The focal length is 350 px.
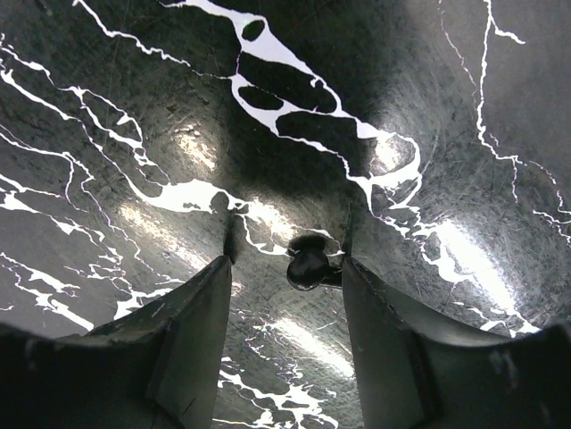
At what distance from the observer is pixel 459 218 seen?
0.453 ft

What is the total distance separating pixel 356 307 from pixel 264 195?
5.3 centimetres

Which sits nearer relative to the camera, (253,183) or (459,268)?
(253,183)

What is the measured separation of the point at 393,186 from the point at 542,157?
0.173 ft

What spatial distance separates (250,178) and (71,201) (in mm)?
73

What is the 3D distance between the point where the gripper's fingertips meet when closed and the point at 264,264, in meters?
0.010

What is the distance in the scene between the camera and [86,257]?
15.4cm

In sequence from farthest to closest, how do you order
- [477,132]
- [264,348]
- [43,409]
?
[264,348]
[477,132]
[43,409]

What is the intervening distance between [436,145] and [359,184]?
30mm

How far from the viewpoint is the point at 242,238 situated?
146 mm

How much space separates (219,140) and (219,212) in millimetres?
30

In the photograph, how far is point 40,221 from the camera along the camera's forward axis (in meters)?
0.143

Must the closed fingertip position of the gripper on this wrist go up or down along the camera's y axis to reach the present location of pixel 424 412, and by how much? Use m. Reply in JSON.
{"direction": "down", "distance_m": 0.016}

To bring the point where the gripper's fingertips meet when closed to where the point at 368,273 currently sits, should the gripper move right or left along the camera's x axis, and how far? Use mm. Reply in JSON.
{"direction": "right", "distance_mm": 29}

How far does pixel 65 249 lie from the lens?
5.97 inches

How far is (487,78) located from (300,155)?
0.064m

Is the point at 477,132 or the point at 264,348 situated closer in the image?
the point at 477,132

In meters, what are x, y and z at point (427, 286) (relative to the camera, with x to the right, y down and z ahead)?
(0.064, 0.031, 0.160)

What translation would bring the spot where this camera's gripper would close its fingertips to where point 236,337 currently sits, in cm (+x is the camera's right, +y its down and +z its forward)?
(-2.6, 4.3, 3.4)

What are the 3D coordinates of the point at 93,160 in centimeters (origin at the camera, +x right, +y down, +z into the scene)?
(-7.2, -2.1, 12.7)

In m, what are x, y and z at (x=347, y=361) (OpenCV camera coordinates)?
(0.033, 0.080, 0.194)

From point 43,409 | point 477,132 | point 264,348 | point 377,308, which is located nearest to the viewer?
point 43,409

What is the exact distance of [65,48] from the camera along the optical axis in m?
0.106

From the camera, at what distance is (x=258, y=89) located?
0.366 ft

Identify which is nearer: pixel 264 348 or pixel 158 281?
pixel 158 281

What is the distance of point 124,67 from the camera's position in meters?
0.109

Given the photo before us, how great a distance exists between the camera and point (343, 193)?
5.23 inches
